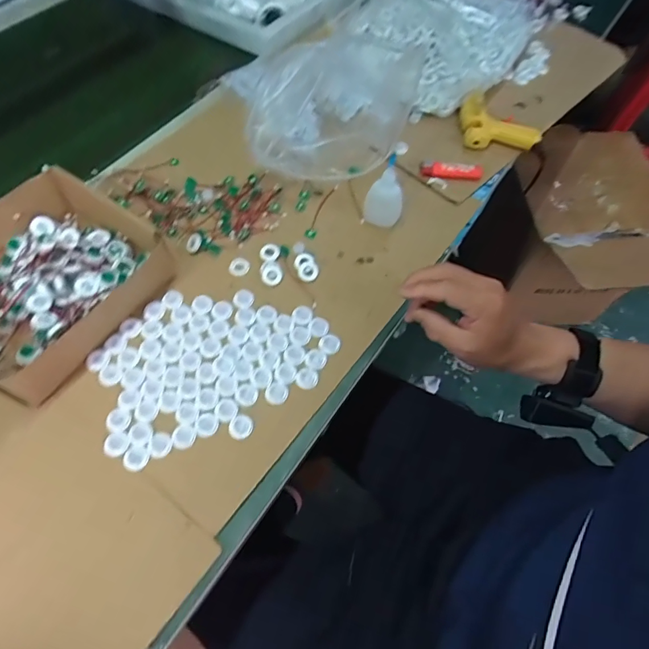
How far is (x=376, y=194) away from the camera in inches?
21.27

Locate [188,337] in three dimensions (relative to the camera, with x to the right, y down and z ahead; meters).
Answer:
(-0.148, 0.014, 0.485)

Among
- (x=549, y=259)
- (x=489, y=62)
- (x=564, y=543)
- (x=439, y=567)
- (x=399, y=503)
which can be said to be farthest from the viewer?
(x=549, y=259)

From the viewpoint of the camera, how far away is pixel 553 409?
476 millimetres

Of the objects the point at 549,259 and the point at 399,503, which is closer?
the point at 399,503

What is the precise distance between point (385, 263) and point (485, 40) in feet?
1.431

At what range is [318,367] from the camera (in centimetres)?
47.6

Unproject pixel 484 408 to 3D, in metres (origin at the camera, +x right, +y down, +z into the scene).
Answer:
(0.440, 0.231, 1.231)

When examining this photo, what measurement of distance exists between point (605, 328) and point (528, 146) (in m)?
0.915

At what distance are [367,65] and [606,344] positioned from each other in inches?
17.87

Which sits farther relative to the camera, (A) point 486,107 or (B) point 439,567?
(A) point 486,107

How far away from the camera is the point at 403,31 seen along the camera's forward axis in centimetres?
73.3

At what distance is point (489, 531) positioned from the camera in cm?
42.5

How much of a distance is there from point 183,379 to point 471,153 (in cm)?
50.5

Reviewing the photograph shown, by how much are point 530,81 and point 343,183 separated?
40.6 cm

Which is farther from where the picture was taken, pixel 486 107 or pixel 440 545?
pixel 486 107

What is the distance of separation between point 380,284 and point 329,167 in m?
0.172

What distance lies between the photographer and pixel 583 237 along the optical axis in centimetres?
96.3

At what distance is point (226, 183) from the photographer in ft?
1.936

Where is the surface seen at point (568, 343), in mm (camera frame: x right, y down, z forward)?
(253, 19, 463)

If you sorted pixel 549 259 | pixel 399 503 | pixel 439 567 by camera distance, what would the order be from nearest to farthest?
pixel 439 567 < pixel 399 503 < pixel 549 259

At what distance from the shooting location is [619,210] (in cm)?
98.4

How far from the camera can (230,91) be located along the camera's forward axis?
2.181ft
